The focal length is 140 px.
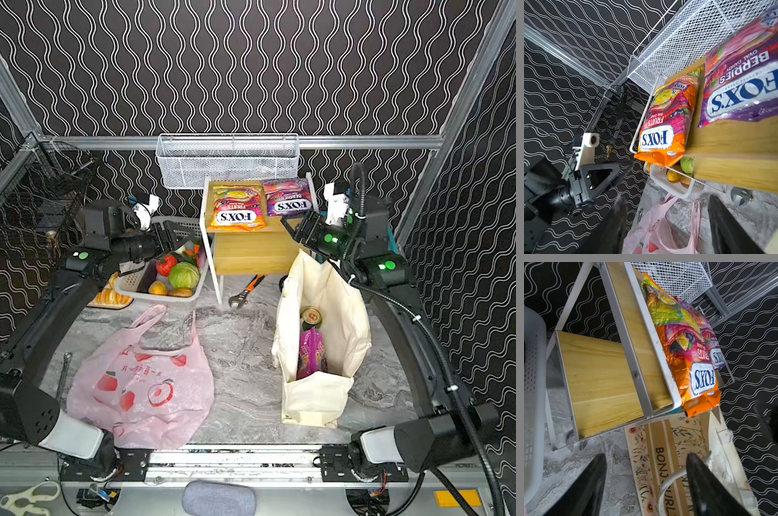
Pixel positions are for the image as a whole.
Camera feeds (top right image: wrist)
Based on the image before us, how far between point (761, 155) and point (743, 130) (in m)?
0.031

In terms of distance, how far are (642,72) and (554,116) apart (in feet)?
1.643

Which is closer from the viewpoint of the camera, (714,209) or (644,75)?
(714,209)

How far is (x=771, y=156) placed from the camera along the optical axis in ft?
0.372

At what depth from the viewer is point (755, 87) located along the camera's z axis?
121 millimetres

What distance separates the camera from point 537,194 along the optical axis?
32.2 cm

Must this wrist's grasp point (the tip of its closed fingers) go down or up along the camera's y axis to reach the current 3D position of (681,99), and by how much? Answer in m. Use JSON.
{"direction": "up", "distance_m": 0.087}

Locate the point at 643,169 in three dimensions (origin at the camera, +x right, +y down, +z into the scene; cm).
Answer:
(-4.4, 24.7, 90.2)

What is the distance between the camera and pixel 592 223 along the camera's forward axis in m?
0.732

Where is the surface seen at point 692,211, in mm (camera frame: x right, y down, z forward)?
(154, 289, 515)

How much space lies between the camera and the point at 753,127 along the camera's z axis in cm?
13.4

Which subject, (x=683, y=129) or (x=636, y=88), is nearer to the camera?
(x=683, y=129)

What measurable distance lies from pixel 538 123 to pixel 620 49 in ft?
1.474

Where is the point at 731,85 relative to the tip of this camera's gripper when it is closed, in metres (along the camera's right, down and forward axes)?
(0.077, -0.091, 0.049)

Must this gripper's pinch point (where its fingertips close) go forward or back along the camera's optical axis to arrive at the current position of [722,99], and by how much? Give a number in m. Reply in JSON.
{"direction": "forward", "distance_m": 0.054}

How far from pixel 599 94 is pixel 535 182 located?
555 millimetres

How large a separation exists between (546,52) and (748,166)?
0.887 metres

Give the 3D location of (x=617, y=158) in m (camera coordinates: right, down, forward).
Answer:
(-0.179, 0.163, 0.826)

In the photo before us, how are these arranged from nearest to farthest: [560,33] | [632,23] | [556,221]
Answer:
[632,23]
[560,33]
[556,221]

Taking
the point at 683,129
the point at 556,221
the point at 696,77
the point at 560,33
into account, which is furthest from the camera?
the point at 556,221

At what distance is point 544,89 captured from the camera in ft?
2.227

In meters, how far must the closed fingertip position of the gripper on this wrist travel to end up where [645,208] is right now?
0.733

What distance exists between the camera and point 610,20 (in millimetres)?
481

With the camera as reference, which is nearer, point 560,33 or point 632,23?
point 632,23

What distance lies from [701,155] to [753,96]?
0.089m

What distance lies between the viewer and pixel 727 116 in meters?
0.144

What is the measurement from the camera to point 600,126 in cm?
78.6
